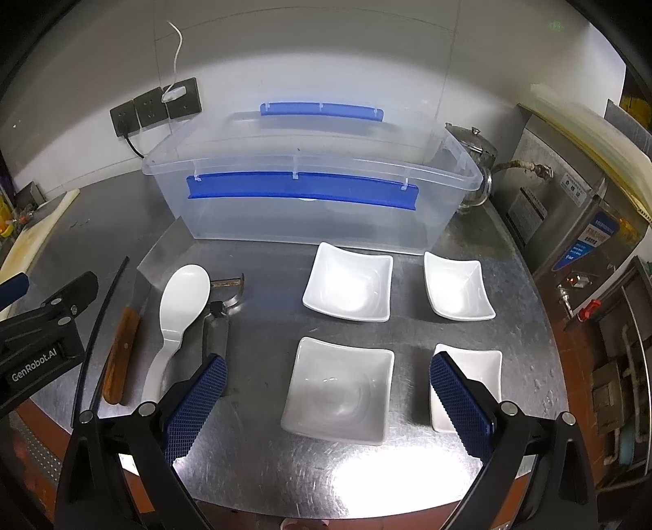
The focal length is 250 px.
### Could you estimate how far the metal kettle at <472, 142> is from the camera (mm)? Just the number. It may not be in the frame, in which case answer 'null'.
315

### What's the as-the-crow-flies distance from the bin at <313, 191> to the spot at <223, 475> (mm)? Just the number. It may not be in the frame, in which case answer 'null'.
280

### Where in the image can you see a white square dish? It may not be in the frame, in which case answer 'null'.
<338, 391>

